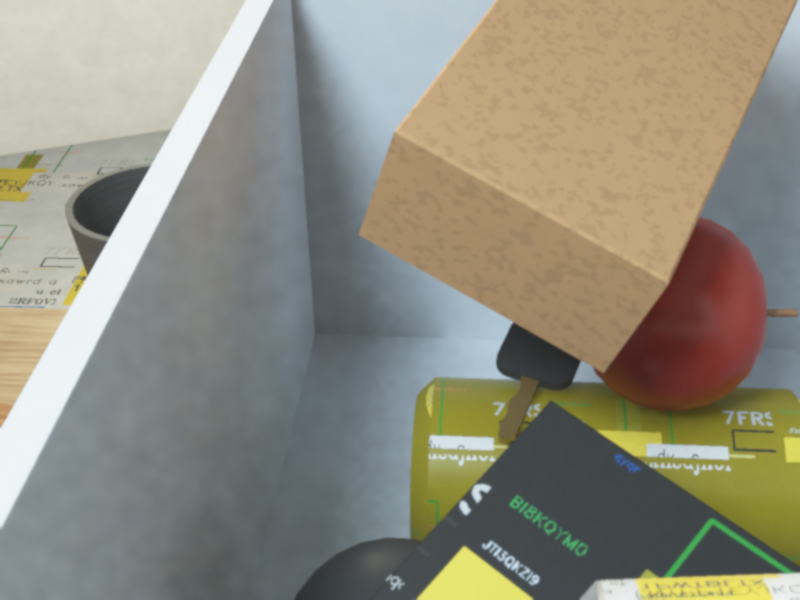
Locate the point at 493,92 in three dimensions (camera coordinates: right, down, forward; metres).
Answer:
(0.024, -0.054, 0.299)

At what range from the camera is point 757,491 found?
1.175 feet

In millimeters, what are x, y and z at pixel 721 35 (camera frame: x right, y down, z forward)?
(94, -77, 337)

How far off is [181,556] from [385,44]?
0.738 ft

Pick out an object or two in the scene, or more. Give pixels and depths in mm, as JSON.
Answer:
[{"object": "key", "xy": [532, 373], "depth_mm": 382}]

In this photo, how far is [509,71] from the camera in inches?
12.02

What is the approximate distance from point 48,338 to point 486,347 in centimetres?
20.2

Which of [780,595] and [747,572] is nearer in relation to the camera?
[780,595]

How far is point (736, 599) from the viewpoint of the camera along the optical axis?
0.648 feet

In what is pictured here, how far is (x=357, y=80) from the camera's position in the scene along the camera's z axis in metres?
0.455

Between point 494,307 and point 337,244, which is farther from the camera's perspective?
point 337,244

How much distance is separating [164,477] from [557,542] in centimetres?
9.7

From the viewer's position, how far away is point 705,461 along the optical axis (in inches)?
14.22

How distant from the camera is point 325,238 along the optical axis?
19.54 inches

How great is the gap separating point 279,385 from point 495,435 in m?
0.104

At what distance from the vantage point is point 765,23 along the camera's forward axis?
34.6 cm

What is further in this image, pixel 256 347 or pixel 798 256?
pixel 798 256

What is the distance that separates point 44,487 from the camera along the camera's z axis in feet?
0.681
